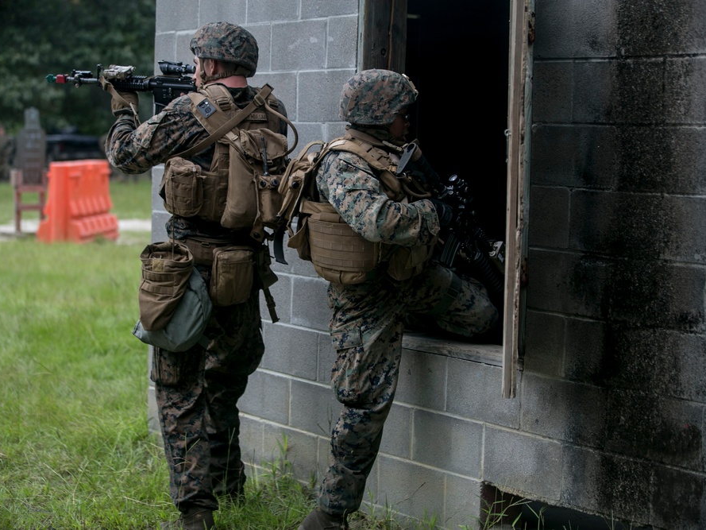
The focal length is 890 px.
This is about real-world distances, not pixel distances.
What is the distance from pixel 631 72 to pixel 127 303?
22.1ft

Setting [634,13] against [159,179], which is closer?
[634,13]

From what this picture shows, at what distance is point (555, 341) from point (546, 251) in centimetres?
37

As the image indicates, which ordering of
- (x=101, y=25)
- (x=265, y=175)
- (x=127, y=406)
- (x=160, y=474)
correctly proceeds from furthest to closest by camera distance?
1. (x=101, y=25)
2. (x=127, y=406)
3. (x=160, y=474)
4. (x=265, y=175)

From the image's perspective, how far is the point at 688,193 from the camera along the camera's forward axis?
127 inches

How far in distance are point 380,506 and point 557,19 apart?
2.38m

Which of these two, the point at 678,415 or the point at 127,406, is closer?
the point at 678,415

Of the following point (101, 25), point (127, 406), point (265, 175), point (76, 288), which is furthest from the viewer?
point (101, 25)

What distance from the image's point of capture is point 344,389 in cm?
372

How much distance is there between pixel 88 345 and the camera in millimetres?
7345

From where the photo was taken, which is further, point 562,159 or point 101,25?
point 101,25

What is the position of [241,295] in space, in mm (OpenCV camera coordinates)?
(-504, 140, 4024)

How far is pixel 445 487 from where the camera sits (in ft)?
13.2

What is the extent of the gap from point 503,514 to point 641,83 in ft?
6.17

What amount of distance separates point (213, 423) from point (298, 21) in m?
2.08

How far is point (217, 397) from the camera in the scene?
442 cm

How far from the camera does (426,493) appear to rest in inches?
162

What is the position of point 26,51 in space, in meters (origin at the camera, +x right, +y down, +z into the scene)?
(-10.00, -6.54, 27.27)

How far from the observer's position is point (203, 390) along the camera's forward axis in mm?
4096

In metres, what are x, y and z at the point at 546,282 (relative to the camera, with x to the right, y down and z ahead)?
(0.80, 0.07, 3.65)

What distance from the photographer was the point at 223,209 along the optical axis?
3969 mm

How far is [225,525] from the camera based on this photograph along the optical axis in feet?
13.6

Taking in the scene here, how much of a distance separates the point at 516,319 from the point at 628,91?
96 cm
